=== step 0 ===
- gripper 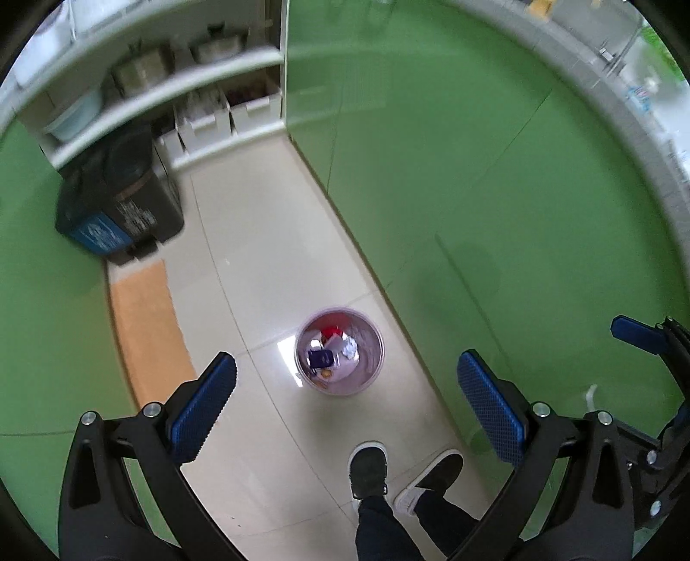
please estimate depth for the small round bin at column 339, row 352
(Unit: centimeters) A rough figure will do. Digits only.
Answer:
75
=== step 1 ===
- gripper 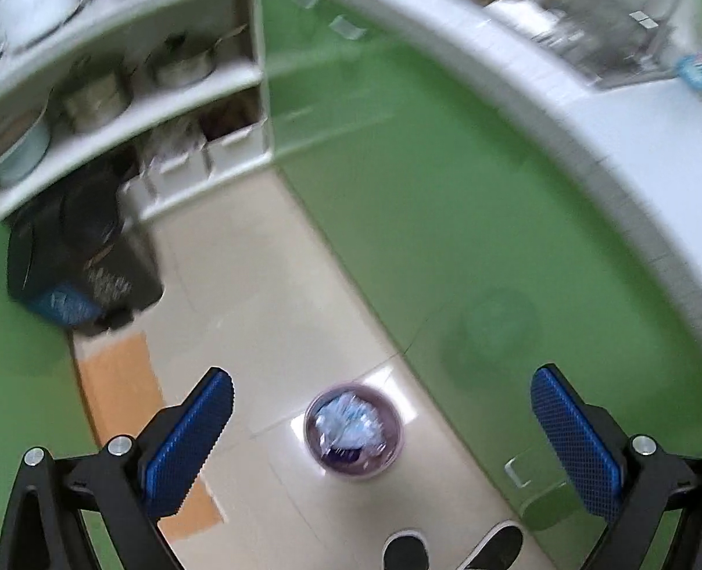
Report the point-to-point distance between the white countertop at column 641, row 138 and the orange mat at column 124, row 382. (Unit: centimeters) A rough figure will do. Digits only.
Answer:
124
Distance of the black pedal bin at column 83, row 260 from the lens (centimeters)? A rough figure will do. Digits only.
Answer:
69
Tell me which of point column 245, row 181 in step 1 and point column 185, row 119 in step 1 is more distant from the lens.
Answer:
point column 245, row 181 in step 1
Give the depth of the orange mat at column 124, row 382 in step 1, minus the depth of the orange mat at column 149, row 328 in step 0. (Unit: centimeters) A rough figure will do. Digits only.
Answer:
18
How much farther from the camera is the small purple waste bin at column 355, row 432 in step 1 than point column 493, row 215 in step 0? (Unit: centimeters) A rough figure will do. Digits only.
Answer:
44
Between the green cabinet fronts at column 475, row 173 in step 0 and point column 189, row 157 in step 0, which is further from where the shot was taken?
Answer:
point column 189, row 157 in step 0
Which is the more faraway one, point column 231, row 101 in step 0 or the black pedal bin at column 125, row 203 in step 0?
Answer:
point column 231, row 101 in step 0
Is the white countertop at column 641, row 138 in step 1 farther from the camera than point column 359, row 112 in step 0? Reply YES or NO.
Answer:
NO
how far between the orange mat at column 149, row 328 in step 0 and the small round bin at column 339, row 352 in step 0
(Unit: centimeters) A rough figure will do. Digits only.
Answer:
65
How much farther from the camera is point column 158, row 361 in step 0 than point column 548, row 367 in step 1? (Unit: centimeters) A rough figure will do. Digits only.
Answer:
59
